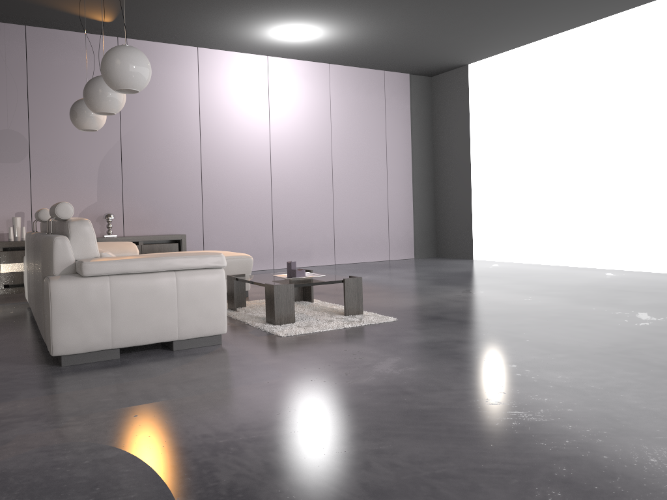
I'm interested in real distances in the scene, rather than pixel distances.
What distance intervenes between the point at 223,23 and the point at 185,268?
432 cm

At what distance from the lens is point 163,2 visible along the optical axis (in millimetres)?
5992

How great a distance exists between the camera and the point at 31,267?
4.09 metres

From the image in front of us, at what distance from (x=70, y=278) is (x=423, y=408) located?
191cm

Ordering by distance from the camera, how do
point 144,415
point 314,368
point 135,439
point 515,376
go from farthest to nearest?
1. point 314,368
2. point 515,376
3. point 144,415
4. point 135,439

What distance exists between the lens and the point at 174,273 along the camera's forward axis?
10.6ft

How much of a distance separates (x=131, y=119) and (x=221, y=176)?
4.34ft

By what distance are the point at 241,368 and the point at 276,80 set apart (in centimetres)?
601

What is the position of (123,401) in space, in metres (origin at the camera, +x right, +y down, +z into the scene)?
(-0.85, 0.73, 2.35)

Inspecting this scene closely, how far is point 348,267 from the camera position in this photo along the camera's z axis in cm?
817

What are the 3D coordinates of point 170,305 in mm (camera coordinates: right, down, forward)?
(-896, 461, 3180)

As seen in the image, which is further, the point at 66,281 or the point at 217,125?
the point at 217,125

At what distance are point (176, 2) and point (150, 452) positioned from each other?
5272mm

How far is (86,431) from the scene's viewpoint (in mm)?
2020

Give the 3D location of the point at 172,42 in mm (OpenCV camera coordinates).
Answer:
(-2048, -2283, 7360)

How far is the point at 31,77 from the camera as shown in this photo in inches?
260

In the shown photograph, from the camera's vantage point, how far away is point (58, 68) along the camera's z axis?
6.75 metres

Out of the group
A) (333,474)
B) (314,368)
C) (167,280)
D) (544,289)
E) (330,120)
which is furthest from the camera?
(330,120)

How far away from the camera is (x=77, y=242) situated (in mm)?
3187

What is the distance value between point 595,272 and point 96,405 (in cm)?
585

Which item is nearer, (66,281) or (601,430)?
(601,430)

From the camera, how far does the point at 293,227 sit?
27.2 ft

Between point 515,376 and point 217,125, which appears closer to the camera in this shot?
point 515,376
